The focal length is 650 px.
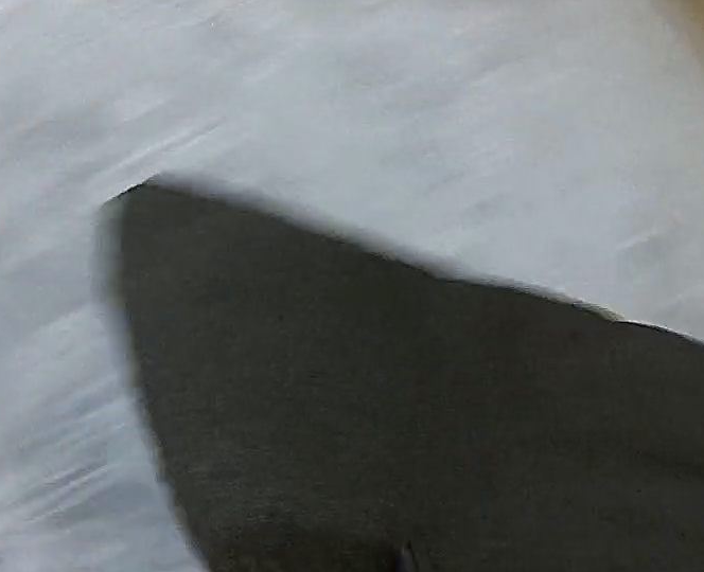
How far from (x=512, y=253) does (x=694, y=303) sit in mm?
154

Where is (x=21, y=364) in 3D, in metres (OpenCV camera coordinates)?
(-0.100, 0.021, 0.180)

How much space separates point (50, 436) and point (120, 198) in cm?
9.4

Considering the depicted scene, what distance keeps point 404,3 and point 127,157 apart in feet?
0.89

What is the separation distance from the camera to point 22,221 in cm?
20.9

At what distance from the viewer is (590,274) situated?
0.33 meters

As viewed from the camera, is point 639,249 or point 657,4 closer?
point 639,249

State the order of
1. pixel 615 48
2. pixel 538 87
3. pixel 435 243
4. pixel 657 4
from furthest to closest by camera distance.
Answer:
pixel 657 4 > pixel 615 48 > pixel 538 87 > pixel 435 243

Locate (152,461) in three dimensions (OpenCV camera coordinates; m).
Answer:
(-0.059, 0.050, 0.181)

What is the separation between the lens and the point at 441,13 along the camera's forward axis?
0.45 m

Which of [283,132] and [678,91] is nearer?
[283,132]

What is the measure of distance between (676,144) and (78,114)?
48.7 centimetres

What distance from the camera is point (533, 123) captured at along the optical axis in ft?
1.34

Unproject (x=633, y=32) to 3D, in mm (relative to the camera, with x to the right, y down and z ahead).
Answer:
(335, -319, 702)

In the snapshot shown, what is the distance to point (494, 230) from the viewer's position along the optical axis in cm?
31.7

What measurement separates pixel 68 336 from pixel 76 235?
0.04 m

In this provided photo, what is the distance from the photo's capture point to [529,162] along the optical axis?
373mm

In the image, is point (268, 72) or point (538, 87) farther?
point (538, 87)

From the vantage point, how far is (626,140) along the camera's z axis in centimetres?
46.9

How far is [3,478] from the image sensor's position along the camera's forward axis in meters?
0.16

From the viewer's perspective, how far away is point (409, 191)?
12.02 inches

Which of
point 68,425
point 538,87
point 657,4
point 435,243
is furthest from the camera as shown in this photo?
point 657,4

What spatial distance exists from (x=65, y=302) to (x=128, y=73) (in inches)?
5.11
